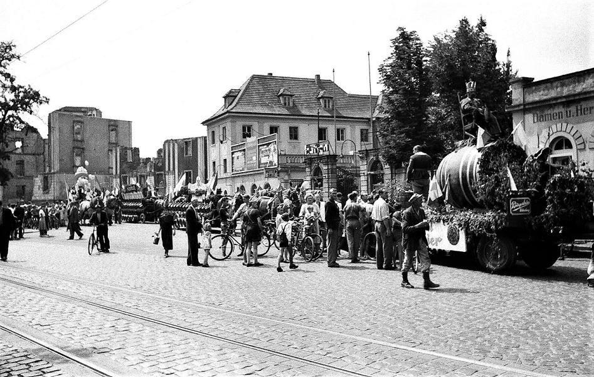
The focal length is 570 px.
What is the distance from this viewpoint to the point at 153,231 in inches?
1270

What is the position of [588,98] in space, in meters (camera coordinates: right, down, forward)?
(12.11, -3.75, 23.81)

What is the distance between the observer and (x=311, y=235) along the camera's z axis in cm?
1581

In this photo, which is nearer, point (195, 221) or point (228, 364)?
point (228, 364)

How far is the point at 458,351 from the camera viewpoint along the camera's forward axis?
6.04 metres

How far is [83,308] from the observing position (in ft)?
29.2

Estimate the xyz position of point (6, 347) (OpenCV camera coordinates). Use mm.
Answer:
(-3335, 1826, 6570)

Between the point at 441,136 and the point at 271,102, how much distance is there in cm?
2972

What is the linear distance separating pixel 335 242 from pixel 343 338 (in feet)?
25.0

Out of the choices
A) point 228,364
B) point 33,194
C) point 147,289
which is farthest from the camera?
point 33,194

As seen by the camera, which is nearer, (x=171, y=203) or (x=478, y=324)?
(x=478, y=324)

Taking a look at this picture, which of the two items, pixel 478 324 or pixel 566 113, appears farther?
pixel 566 113

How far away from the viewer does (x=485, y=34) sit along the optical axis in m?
35.8

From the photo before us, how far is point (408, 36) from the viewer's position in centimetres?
3350

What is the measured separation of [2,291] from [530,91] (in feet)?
78.2

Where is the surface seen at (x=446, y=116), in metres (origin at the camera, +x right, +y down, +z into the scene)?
(9.12, -4.39, 34.97)

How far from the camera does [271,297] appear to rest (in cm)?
973

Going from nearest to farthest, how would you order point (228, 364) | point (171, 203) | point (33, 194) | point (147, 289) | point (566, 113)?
point (228, 364) → point (147, 289) → point (566, 113) → point (171, 203) → point (33, 194)

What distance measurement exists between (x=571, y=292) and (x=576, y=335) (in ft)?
10.6

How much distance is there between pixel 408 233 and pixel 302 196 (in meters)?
15.2

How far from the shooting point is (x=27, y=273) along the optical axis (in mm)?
14336

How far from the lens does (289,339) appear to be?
670 cm

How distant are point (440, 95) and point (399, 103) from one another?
3.46 meters
